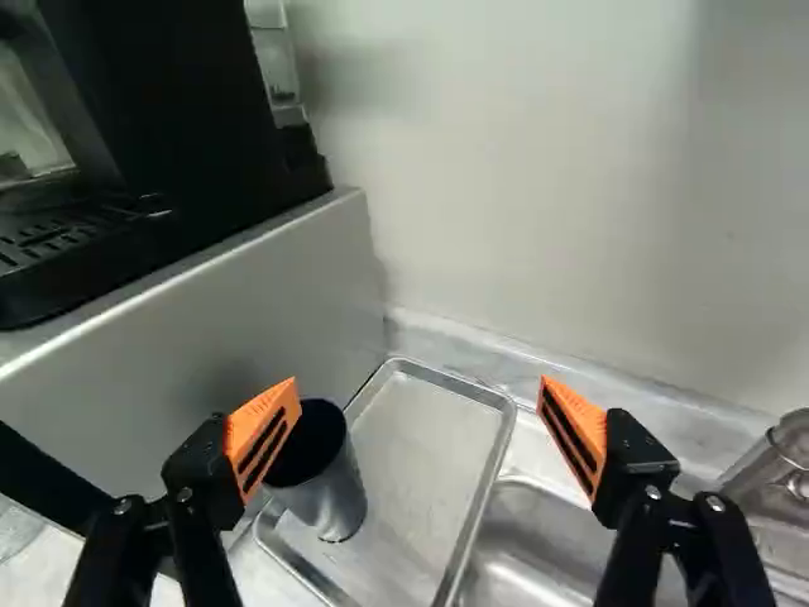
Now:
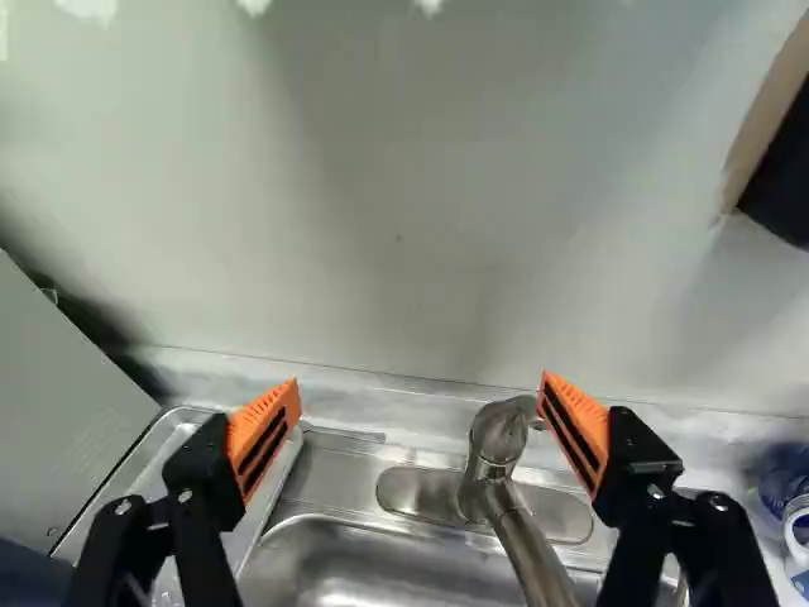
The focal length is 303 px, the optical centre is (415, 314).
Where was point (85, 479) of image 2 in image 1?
[345, 394]
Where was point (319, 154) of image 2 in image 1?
[690, 151]
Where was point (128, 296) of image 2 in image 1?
[399, 256]
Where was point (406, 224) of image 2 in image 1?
[745, 223]
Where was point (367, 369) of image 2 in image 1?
[595, 361]
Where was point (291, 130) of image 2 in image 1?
[674, 129]
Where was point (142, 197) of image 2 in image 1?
[478, 175]
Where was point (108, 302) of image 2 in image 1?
[377, 259]
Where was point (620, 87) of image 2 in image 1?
out of view
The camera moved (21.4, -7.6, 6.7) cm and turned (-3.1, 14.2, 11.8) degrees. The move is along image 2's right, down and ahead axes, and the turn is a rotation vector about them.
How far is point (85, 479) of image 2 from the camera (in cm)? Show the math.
Match in image 1: (345, 394)
Lens distortion: too large to triangulate
Estimated depth ≈ 35.5 cm
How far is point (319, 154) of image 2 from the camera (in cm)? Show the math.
Match in image 1: (690, 151)
Lens distortion: small
With the camera's turn undone = (690, 151) rotated by (3.1, -14.2, -11.8) degrees = (549, 117)
Shift in x = 549 − 319 = 230 px
Pixels from centre = 549 − 415 = 134 px
Depth = (focal length × move right − pixels from centre × move ahead) / shift = (303 × 21.4 − 134 × 6.7) / 230 = (6484.2 − 897.8) / 230 = 5586.4 / 230 = 24.3 cm
